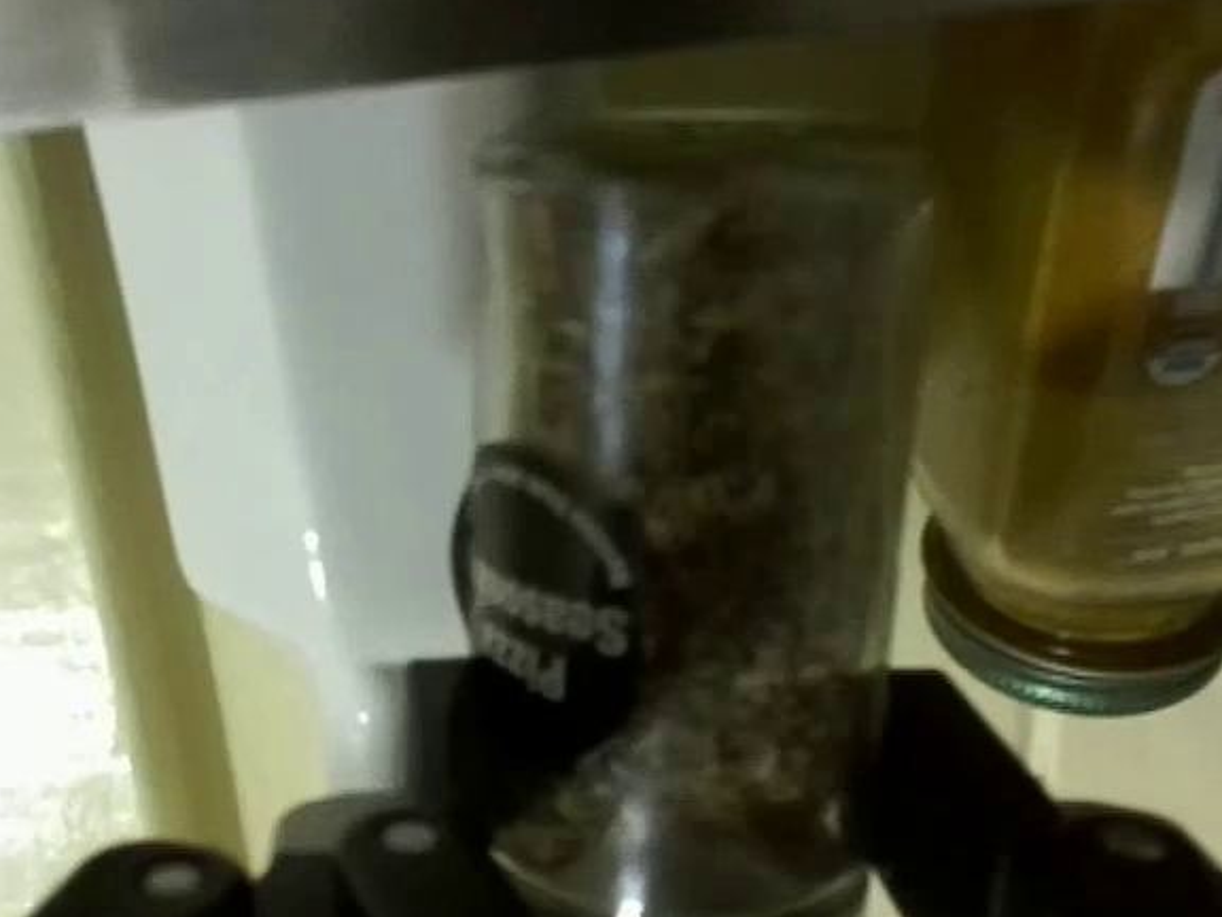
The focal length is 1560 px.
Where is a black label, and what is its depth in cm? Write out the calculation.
Location: (537, 544)
Edges: (542, 458), (550, 718)
Size in the image = √((550 − 542)² + (718 − 458)²) = 260 px
Physical size ≈ 2.4 cm
Distance from the camera = focal length × physical size ÷ size in the image = 1560 × 2.4 ÷ 260 = 14.4 cm
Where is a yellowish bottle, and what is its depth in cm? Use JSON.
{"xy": [1216, 151], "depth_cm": 14.8}
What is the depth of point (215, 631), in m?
0.248
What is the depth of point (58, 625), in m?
0.228
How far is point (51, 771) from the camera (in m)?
0.240
